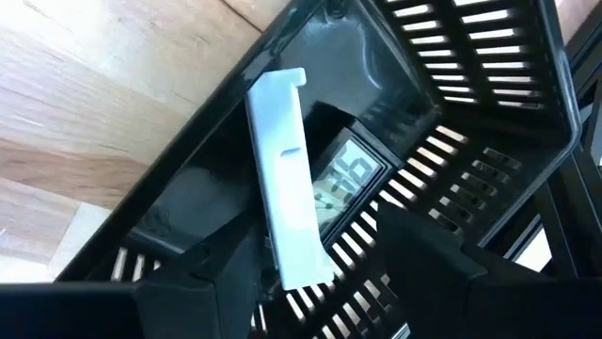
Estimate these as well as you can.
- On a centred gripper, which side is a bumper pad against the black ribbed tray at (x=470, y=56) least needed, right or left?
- left
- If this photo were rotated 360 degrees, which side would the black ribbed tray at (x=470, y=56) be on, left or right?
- right
